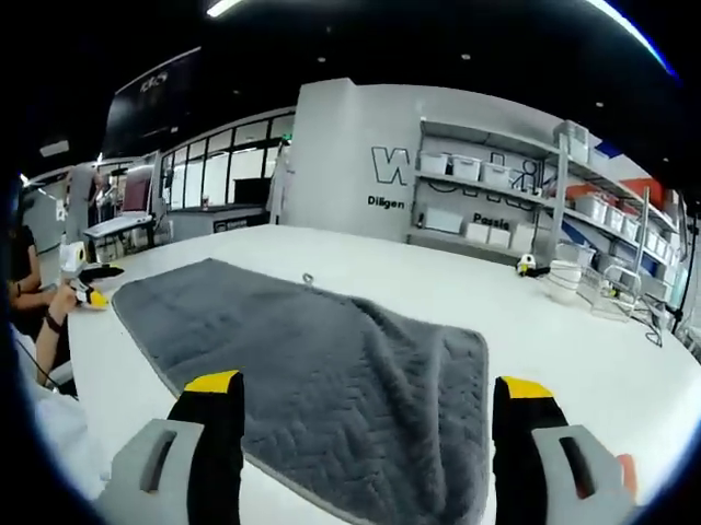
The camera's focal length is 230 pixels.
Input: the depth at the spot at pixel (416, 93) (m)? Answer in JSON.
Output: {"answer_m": 2.204}
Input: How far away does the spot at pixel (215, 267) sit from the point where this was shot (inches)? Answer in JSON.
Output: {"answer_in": 19.8}
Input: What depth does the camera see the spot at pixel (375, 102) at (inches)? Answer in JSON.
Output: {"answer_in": 93.4}
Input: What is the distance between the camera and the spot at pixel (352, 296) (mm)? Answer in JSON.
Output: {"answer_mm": 439}
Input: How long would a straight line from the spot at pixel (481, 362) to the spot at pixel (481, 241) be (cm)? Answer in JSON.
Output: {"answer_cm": 217.4}
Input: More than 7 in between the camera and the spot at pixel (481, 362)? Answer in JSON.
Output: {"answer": true}
